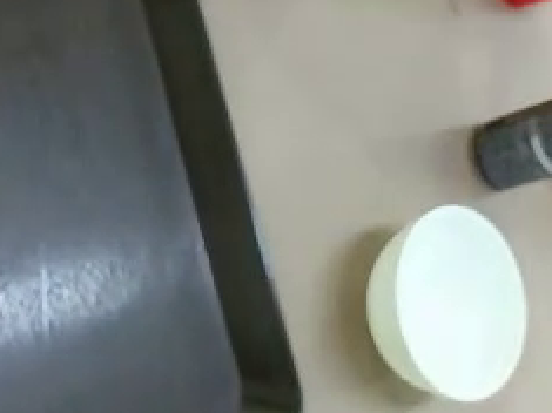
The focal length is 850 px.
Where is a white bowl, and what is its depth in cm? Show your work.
Location: (447, 306)
Opposite edges: (446, 207), (446, 395)
Size in pixels = 395 - 207 = 188 px
True size ≈ 11.2 cm
Distance = focal length · true size / size in pixels = 850 · 11.2 / 188 = 50.6 cm
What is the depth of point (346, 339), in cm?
49.5
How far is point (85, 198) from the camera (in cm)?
41.6
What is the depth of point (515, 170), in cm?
56.9
